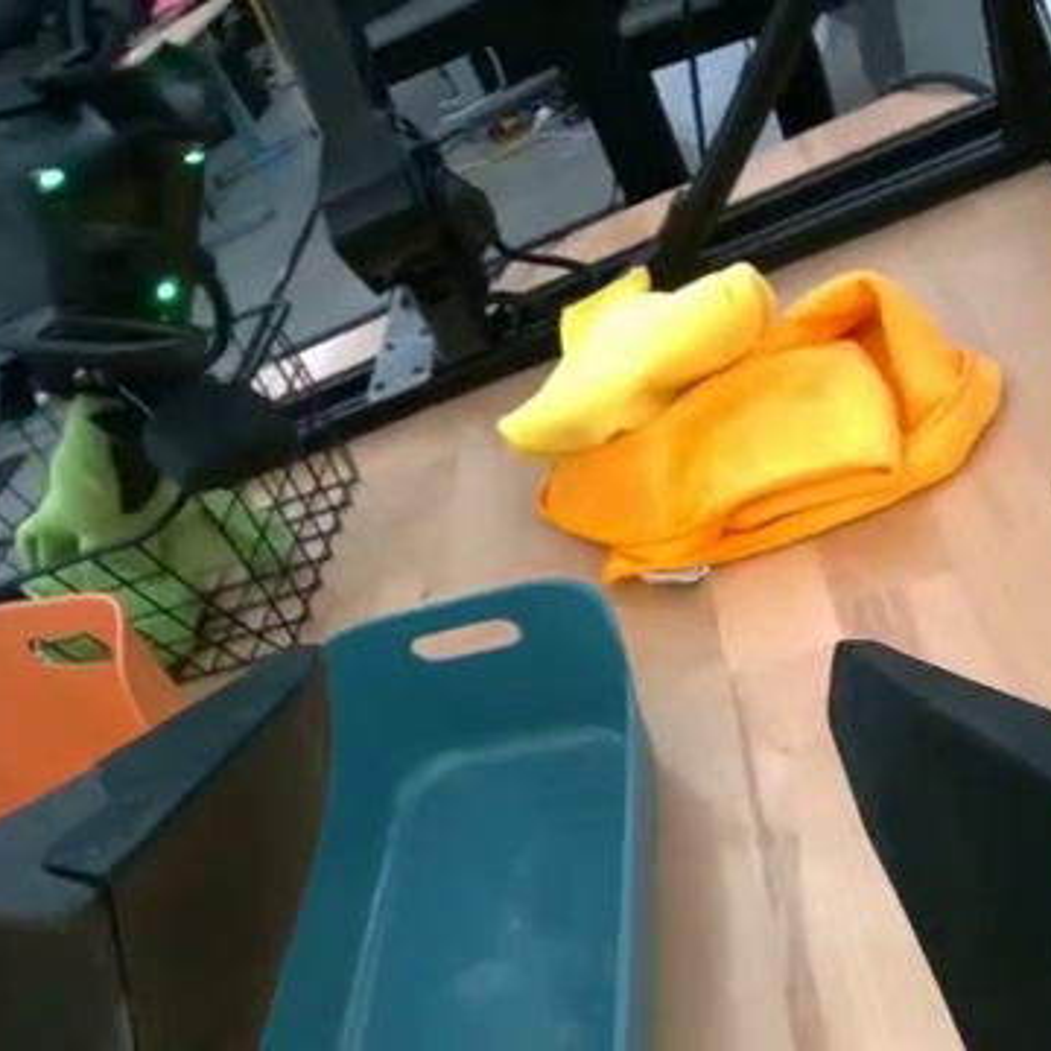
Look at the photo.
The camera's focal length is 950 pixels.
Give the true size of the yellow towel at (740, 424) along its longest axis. around 18.5 centimeters
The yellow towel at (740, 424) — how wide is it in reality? around 12.3 centimeters
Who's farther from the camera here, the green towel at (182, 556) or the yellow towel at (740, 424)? the green towel
